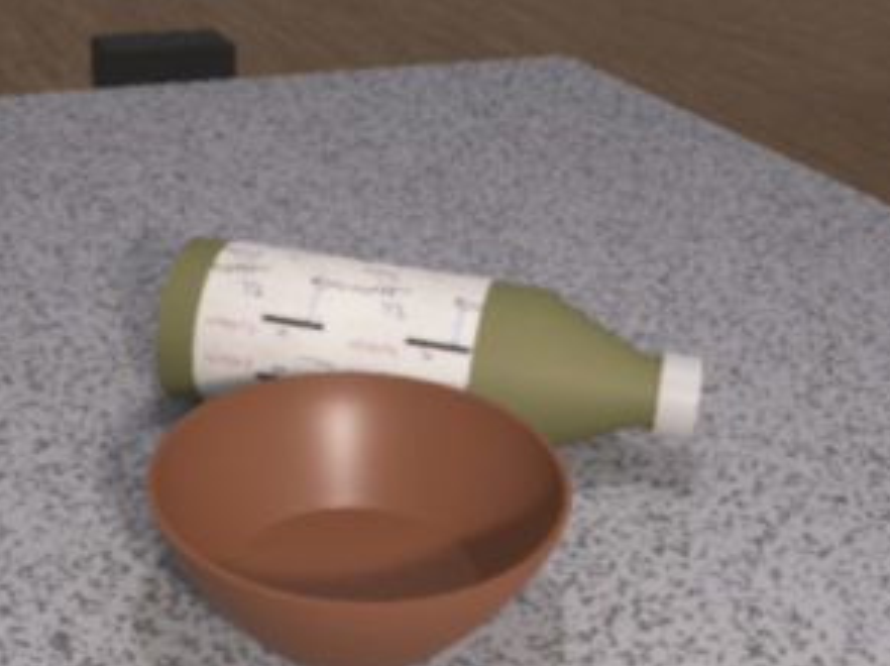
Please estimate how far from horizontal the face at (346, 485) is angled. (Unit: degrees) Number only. 53
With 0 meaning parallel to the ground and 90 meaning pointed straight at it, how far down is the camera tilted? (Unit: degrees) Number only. 26
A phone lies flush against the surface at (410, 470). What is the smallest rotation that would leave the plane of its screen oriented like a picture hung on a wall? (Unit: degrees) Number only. 34
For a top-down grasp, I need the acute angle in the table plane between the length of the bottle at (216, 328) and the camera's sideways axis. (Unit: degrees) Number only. 12
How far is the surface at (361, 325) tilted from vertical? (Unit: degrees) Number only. 41
